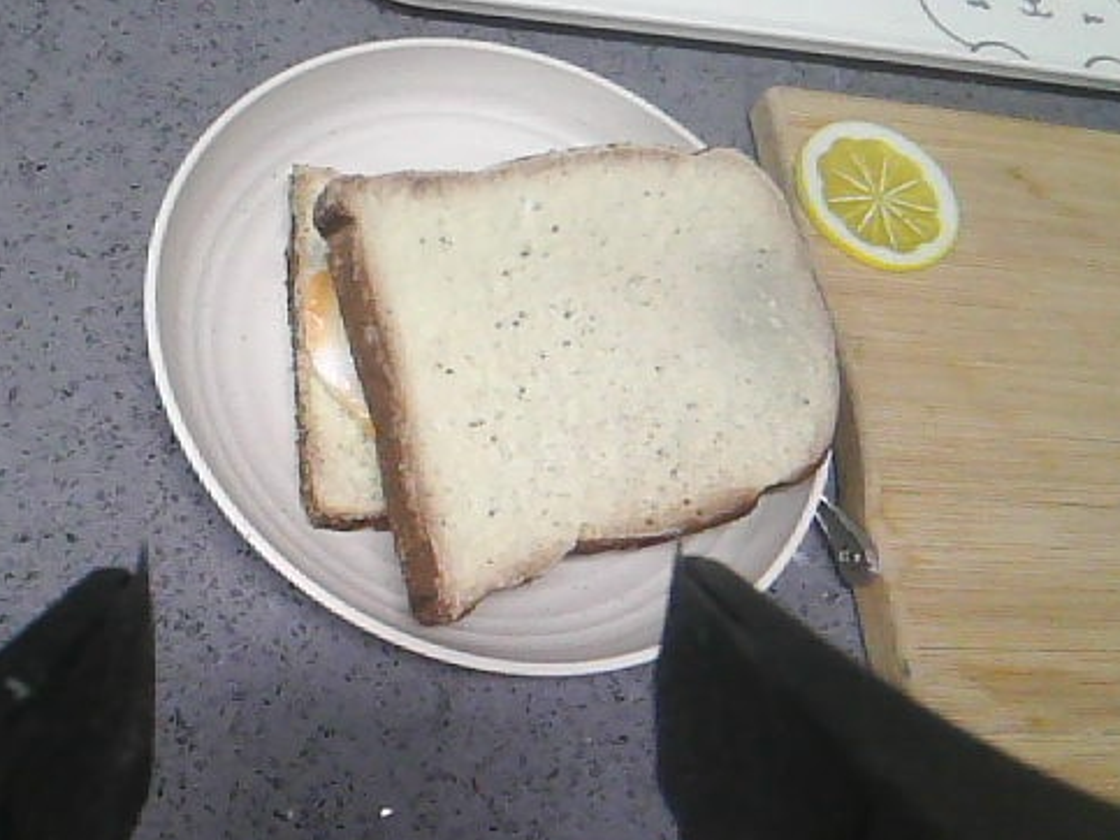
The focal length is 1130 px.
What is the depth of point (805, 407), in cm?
32.9
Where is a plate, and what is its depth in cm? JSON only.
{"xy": [228, 284], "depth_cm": 32.7}
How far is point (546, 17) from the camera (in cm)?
40.6
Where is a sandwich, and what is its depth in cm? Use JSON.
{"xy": [553, 379], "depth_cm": 29.5}
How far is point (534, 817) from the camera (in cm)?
28.4
